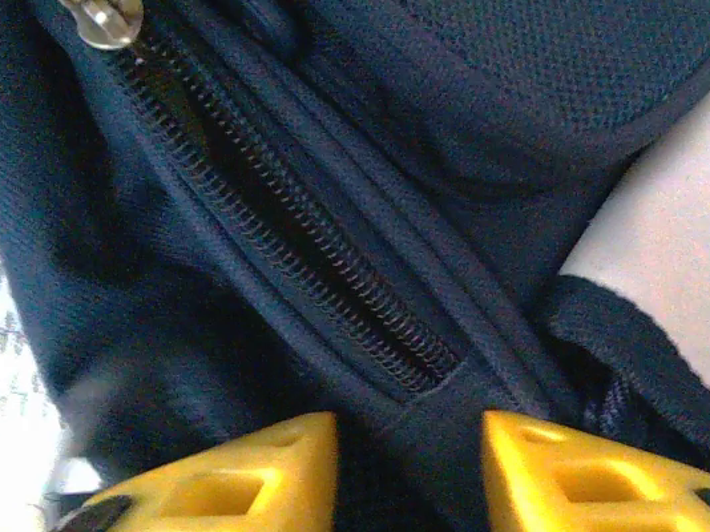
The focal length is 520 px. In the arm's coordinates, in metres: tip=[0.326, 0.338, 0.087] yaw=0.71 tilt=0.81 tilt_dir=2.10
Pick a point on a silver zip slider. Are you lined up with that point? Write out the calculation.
Silver zip slider: at (96, 0)
Spot straight below the gripper: (410, 436)
Offset right in the image ≈ -0.050 m
Offset up in the image ≈ 0.056 m
Image right, in the arm's axes = (cos(yaw), sin(yaw)) = (cos(0.71), sin(0.71)) = (0.758, 0.652)
Image up, in the arm's axes = (-sin(yaw), cos(yaw)) = (-0.652, 0.758)
Move = offset right * image right + offset up * image up = -0.050 * (0.758, 0.652) + 0.056 * (-0.652, 0.758) = (-0.074, 0.010) m
New position = tip + move = (0.326, 0.338) + (-0.074, 0.010) = (0.252, 0.348) m
Distance to move = sqrt((-0.074)^2 + 0.010^2) = 0.075 m
Lined up (within 0.02 m)? 0.075 >= 0.02, so no
